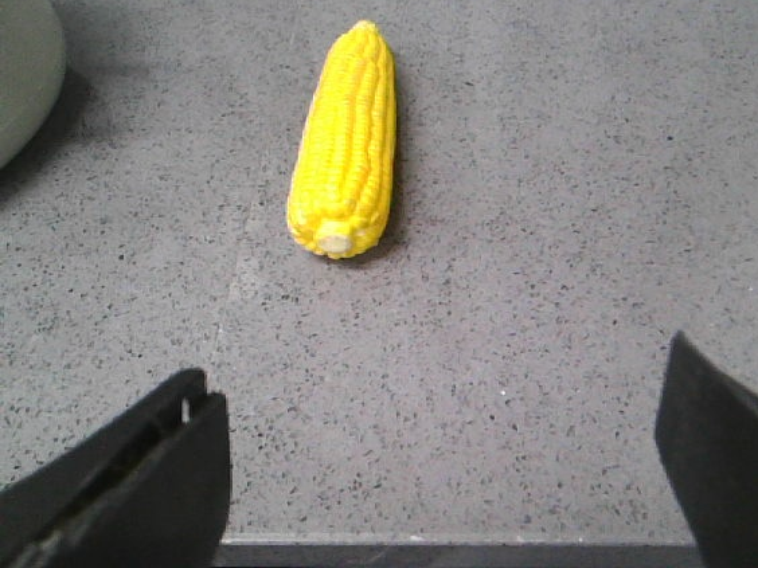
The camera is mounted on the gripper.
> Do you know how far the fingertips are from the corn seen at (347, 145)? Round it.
approx. 23 cm
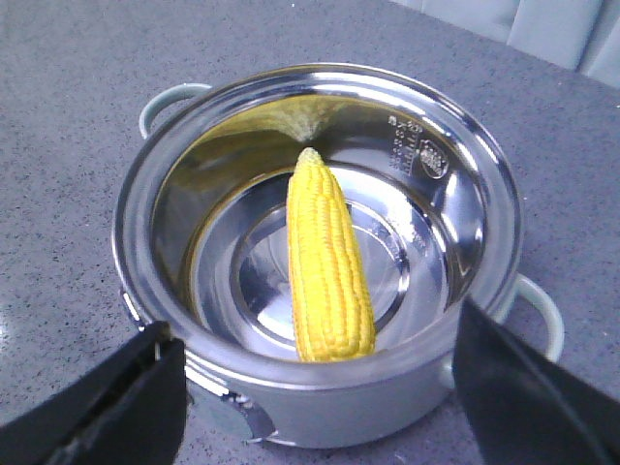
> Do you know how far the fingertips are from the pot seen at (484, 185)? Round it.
approx. 21 cm
